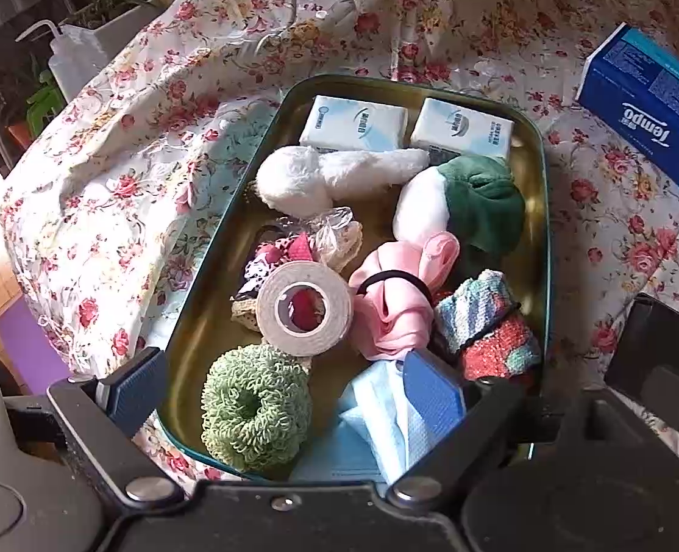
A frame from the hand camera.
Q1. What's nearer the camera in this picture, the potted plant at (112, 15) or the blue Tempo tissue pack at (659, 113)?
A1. the blue Tempo tissue pack

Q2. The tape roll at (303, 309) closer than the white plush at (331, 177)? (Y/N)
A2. Y

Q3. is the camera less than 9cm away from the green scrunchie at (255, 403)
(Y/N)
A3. N

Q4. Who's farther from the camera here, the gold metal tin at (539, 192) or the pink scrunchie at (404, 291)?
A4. the gold metal tin

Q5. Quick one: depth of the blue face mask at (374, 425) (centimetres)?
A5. ~20.8cm

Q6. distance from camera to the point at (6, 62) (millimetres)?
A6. ~722mm

